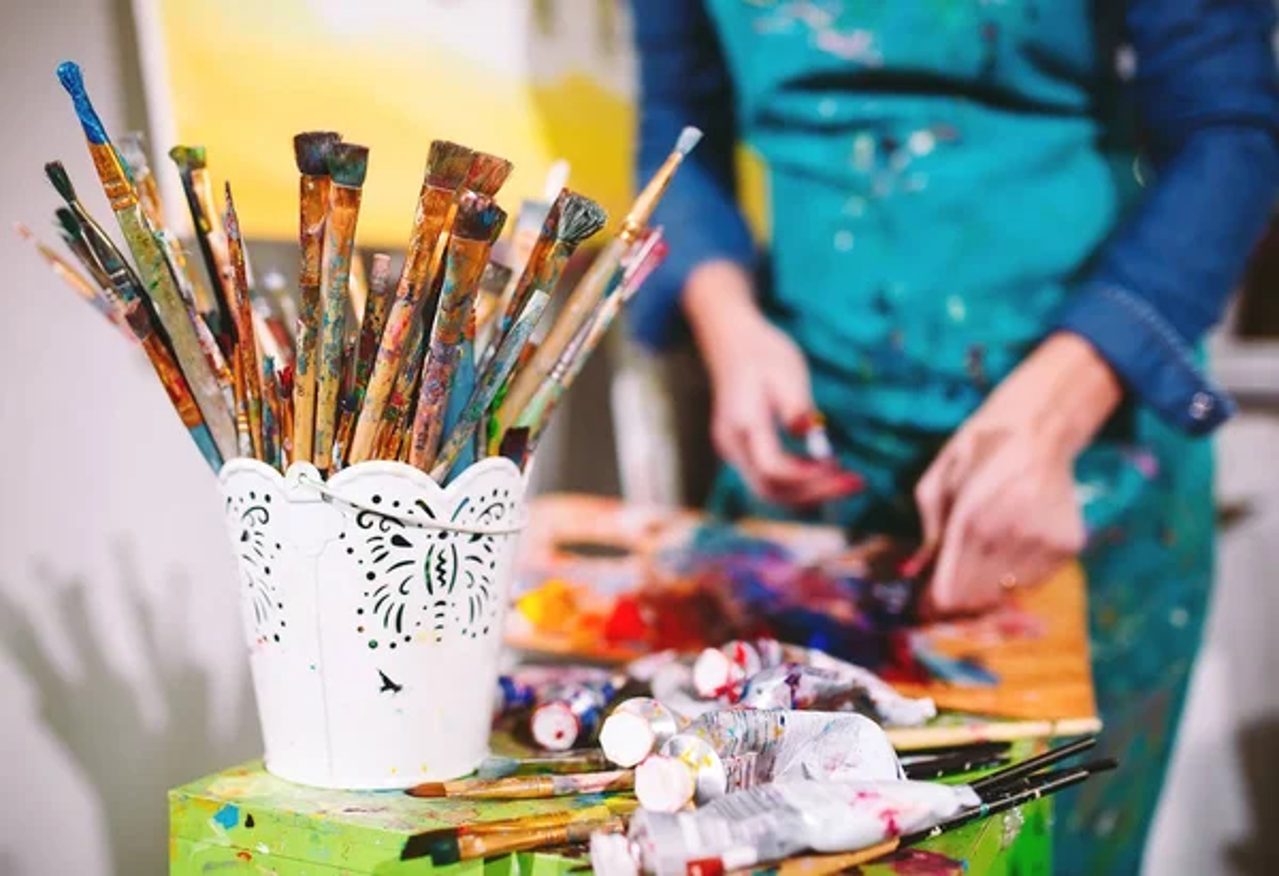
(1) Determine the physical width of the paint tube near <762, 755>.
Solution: 2.9 cm.
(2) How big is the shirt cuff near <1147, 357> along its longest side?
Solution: 11.6 cm.
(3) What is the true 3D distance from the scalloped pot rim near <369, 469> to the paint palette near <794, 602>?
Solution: 41.1 cm.
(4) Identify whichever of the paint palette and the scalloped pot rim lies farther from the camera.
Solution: The paint palette.
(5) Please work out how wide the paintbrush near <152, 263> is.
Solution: 1.2 cm.
